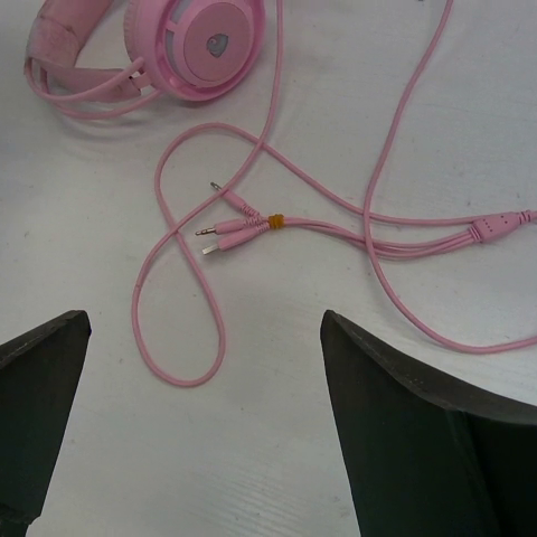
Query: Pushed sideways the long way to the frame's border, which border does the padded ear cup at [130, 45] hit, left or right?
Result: right
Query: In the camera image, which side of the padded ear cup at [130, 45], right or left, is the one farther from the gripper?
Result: left
